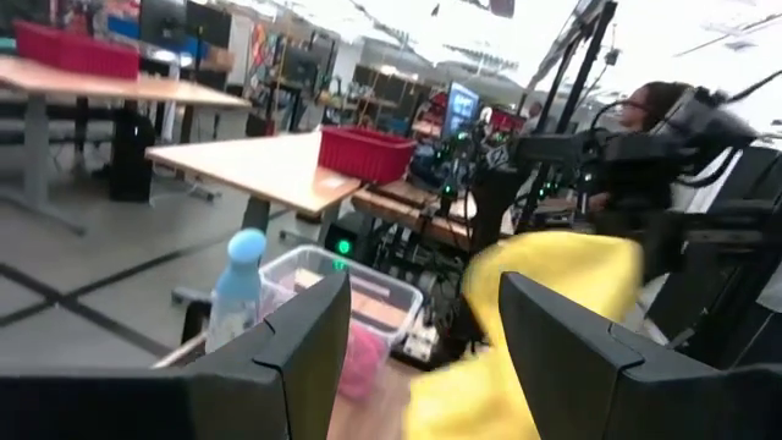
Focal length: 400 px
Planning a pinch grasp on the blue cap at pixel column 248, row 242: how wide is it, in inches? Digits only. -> 1.8
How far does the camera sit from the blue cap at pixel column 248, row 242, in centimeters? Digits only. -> 51.5
